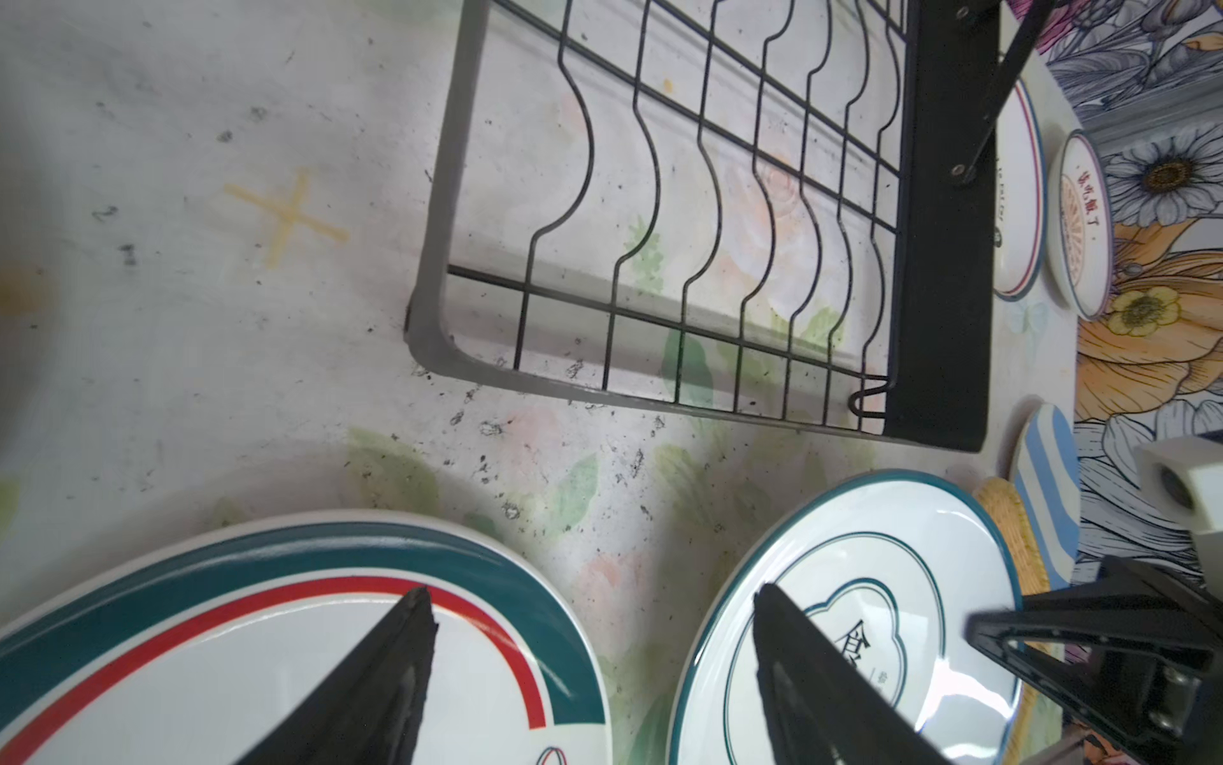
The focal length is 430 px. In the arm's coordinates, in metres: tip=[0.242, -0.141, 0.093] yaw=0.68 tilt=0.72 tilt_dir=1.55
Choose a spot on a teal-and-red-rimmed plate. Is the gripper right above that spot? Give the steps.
Teal-and-red-rimmed plate: pixel (159, 667)
Going straight down, the gripper lands at: (504, 539)
Error right in the picture ≈ -0.091 m
Error up in the picture ≈ -0.025 m
Picture right, in the arm's axes = (cos(yaw), sin(yaw)) = (cos(0.68), sin(0.68)) = (0.778, 0.629)
Picture up, in the arm's axes = (-sin(yaw), cos(yaw)) = (-0.629, 0.778)
Move = error right * picture right + error up * picture up = -0.091 * (0.778, 0.629) + (-0.025) * (-0.629, 0.778) = (-0.055, -0.077) m
New position = tip + move = (0.242, -0.141) + (-0.055, -0.077) = (0.187, -0.218) m
Length of the move = sqrt((-0.055)^2 + (-0.077)^2) = 0.095 m
Lined up (within 0.02 m)? 0.095 >= 0.02, so no
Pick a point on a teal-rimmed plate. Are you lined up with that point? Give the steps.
Teal-rimmed plate: pixel (889, 559)
Going straight down, the gripper lands at: (504, 539)
Error right in the picture ≈ 0.180 m
Error up in the picture ≈ -0.029 m
Picture right, in the arm's axes = (cos(yaw), sin(yaw)) = (cos(0.68), sin(0.68)) = (0.778, 0.629)
Picture up, in the arm's axes = (-sin(yaw), cos(yaw)) = (-0.629, 0.778)
Move = error right * picture right + error up * picture up = 0.180 * (0.778, 0.629) + (-0.029) * (-0.629, 0.778) = (0.158, 0.091) m
New position = tip + move = (0.242, -0.141) + (0.158, 0.091) = (0.400, -0.050) m
Length of the move = sqrt(0.158^2 + 0.091^2) = 0.182 m
Lined up (within 0.02 m)? 0.182 >= 0.02, so no
